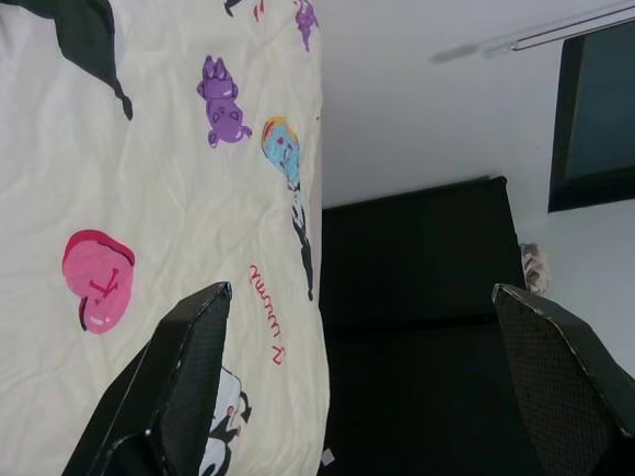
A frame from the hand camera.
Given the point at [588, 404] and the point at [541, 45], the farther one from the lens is the point at [541, 45].
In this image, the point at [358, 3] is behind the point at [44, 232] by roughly six hundred twenty-five millimetres.
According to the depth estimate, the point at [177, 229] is four hundred twenty-one millimetres from the camera.
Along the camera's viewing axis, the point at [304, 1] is eight hundred twenty-eight millimetres out.
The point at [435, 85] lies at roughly one thousand ninety-five millimetres from the camera.
